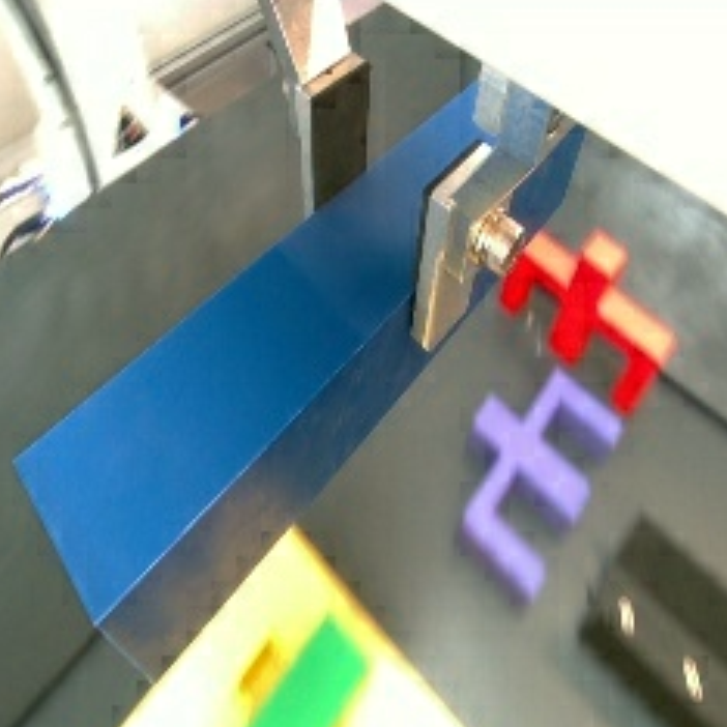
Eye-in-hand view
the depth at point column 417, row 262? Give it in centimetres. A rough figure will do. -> In this image, the depth of point column 417, row 262 is roughly 14 cm.
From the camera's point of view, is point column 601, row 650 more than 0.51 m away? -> No
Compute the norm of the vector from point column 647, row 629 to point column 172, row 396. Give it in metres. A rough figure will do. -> The distance of point column 647, row 629 from point column 172, row 396 is about 0.40 m.
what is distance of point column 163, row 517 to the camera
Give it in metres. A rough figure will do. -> From where the picture was taken, point column 163, row 517 is about 0.11 m away.
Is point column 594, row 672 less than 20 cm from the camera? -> No
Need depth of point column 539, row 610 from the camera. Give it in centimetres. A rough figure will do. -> Relative to the camera, point column 539, row 610 sits at a depth of 39 cm.
